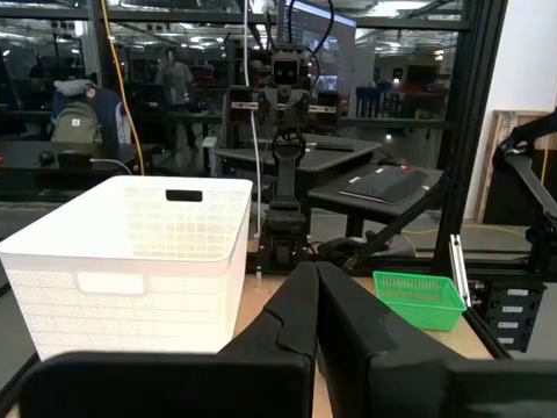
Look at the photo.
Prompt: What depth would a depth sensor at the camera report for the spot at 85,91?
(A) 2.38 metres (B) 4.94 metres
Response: A

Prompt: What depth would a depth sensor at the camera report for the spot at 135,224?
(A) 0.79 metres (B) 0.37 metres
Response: A

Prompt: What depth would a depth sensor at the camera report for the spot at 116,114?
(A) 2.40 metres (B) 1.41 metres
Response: A

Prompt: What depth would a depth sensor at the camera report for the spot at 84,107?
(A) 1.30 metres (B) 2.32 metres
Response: B

